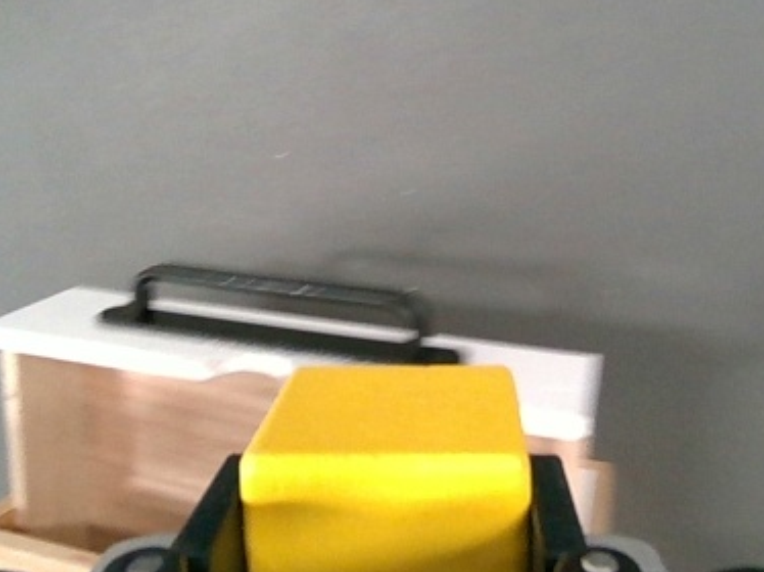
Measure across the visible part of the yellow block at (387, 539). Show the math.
True span ≈ 4.5 cm
Edges: (246, 539), (526, 539)
Span in the image = 526 − 246 = 280 px
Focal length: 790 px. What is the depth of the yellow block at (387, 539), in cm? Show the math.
Distance from the camera = focal length × true span / span in the image = 790 × 4.5 / 280 = 12.7 cm
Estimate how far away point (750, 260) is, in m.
0.488
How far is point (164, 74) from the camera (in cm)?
55.1
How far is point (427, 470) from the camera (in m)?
0.124
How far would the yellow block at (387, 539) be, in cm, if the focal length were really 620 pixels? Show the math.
Distance from the camera = focal length × true span / span in the image = 620 × 4.5 / 280 = 10.0 cm
